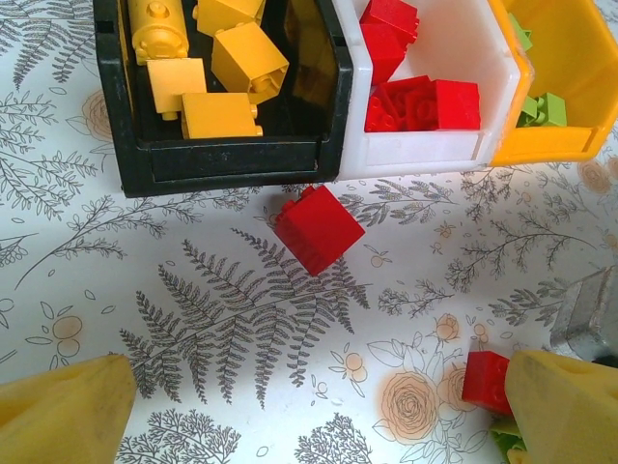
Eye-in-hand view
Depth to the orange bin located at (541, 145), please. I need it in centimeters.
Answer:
28.2 centimeters
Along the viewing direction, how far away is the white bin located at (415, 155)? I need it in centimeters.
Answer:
24.2 centimeters
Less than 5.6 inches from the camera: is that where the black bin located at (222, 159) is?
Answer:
no
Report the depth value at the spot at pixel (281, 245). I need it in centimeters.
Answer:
23.6 centimeters
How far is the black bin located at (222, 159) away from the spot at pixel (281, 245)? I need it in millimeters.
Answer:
65 millimeters
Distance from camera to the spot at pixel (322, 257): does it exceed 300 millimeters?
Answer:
no
